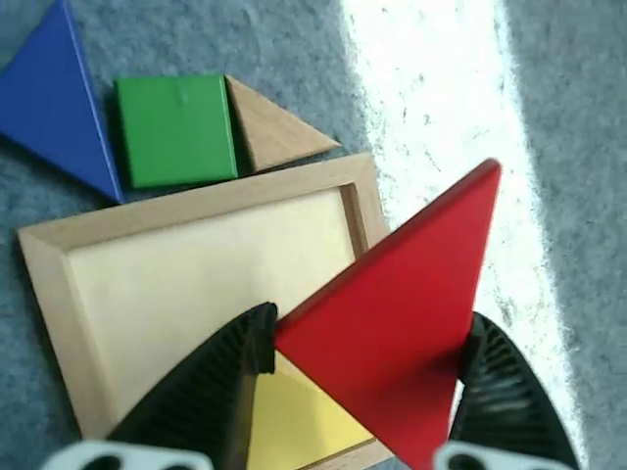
Work out how far pixel <328, 324> is from the camera's viewpoint.
A. 0.17 m B. 0.11 m
Answer: B
What distance is there between pixel <160, 385> and pixel <361, 76>?
A. 0.13 m B. 0.35 m C. 0.08 m D. 0.21 m
Answer: A
Give the depth of pixel <160, 385> relative to the camera.
A. 0.17 m B. 0.05 m C. 0.09 m D. 0.32 m
Answer: C
